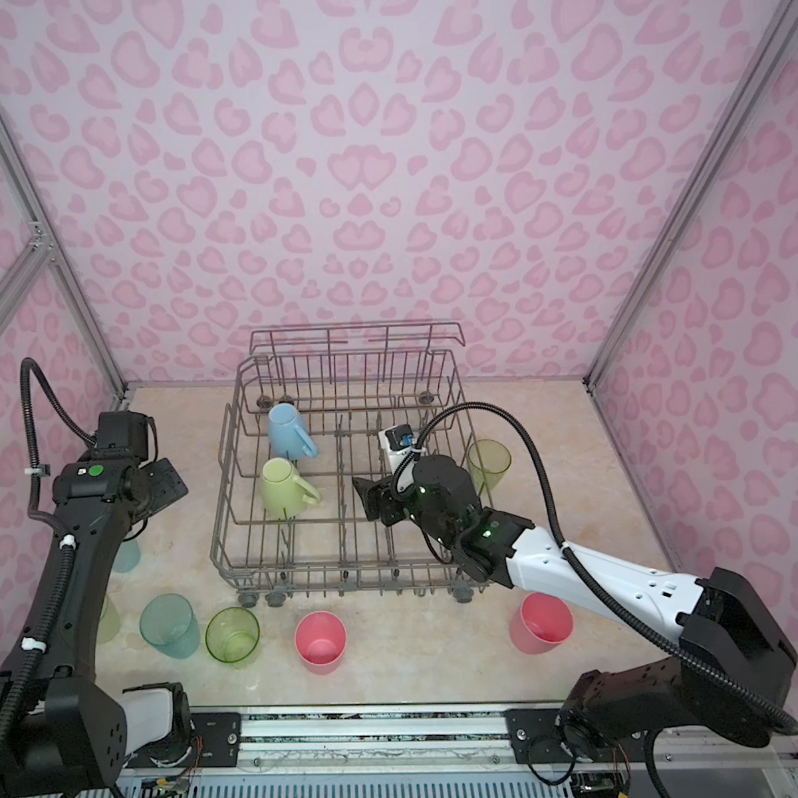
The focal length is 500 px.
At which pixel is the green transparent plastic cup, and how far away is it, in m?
(233, 634), 0.845 m
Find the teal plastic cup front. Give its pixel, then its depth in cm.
(170, 625), 77.7 cm
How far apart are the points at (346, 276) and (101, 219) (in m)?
0.485
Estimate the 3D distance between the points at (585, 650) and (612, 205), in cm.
80.2
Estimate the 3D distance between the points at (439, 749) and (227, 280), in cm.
93.2
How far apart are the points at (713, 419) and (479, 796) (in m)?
0.747
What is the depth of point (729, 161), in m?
0.834
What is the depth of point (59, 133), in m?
0.831
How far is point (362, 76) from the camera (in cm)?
78.4
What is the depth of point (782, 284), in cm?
76.1
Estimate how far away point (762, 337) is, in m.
0.801
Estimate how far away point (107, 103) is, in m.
0.800
